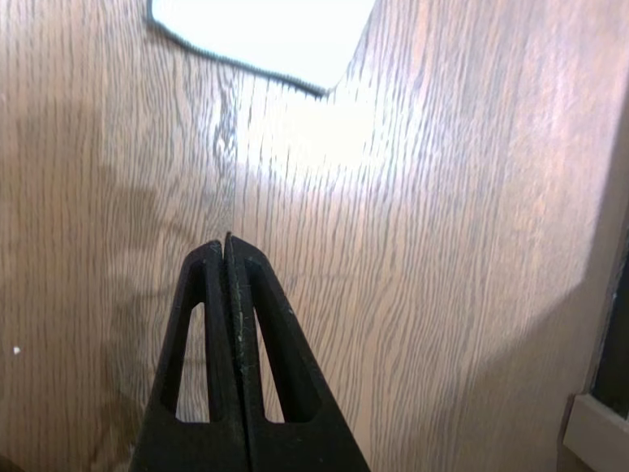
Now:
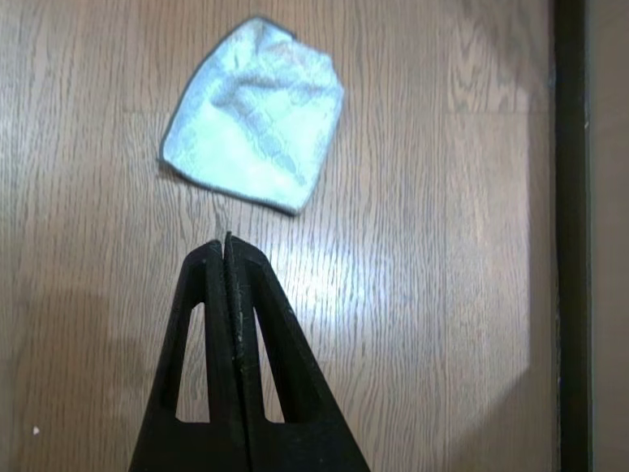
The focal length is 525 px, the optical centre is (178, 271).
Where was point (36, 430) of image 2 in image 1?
[16, 350]
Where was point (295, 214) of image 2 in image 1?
[324, 94]
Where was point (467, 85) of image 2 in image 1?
out of view
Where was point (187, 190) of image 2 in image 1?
[184, 60]
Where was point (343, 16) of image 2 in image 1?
out of view
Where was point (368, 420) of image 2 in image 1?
[390, 338]
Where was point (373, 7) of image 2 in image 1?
out of view
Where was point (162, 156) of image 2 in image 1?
[151, 13]
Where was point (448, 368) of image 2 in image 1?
[488, 282]
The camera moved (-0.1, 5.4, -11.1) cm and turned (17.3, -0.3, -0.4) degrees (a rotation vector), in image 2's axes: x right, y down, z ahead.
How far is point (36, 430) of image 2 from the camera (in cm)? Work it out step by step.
Match in image 1: (16, 350)
Lens distortion: small
With the camera's turn undone = (16, 350) rotated by (-17.3, 0.3, 0.4) degrees = (2, 524)
Disparity in y = 524 - 430 = 94 px
Pixels from centre = 524 - 271 = 253 px
Depth = (focal length × move down - pixels from centre × move ahead) / disparity = (525 × 5.4 - 253 × (-11.1)) / 94 = (2835 - (-2808.3)) / 94 = 5643.3 / 94 = 60.0 cm
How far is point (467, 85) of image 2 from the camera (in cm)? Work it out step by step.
Match in image 1: out of view, so can't triangulate
Depth by eye ≈ 62.2 cm
